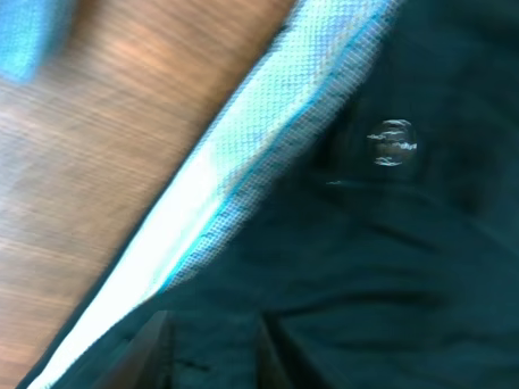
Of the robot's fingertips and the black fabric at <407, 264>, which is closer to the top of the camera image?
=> the black fabric at <407, 264>
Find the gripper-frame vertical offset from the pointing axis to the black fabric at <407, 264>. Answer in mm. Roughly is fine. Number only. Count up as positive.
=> -23
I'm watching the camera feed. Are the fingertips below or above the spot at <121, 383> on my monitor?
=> above
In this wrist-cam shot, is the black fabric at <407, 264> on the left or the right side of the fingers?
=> right
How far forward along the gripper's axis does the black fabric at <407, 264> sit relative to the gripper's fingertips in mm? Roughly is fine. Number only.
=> 59
